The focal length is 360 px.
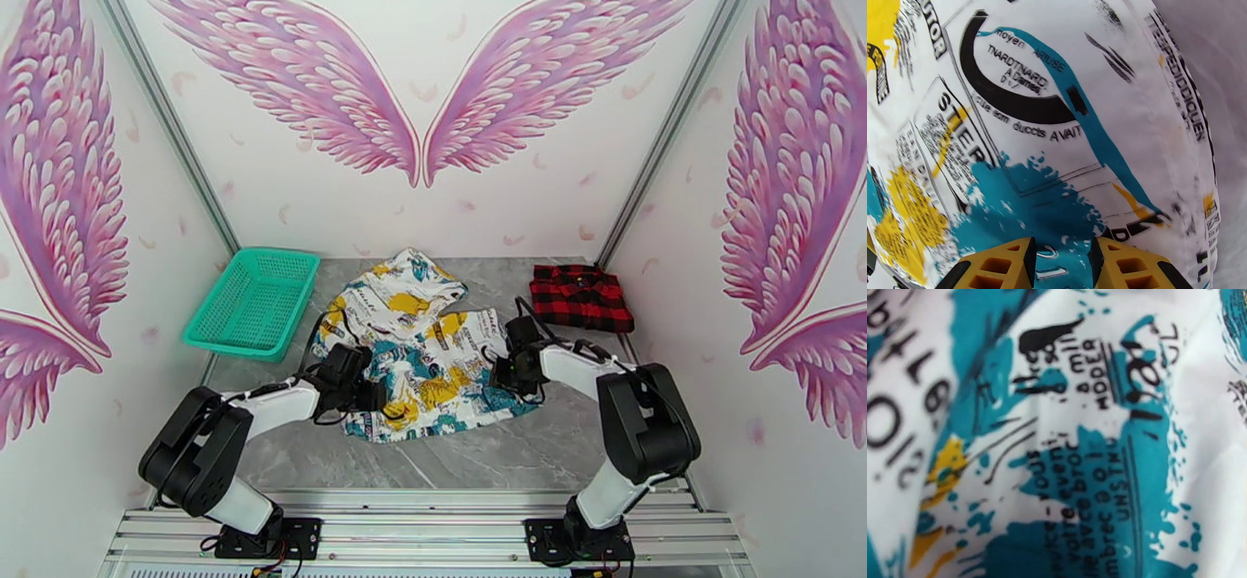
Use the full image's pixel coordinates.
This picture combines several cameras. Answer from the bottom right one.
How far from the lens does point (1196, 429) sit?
100 mm

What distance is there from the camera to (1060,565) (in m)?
0.081

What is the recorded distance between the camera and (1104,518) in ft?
0.270

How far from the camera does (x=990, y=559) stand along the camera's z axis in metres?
0.078

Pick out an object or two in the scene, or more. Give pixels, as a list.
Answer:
- printed cloth [1047, 462]

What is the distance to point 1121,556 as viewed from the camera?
8.2cm

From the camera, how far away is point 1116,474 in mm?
84

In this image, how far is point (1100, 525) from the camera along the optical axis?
82 mm

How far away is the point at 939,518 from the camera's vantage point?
0.245 ft
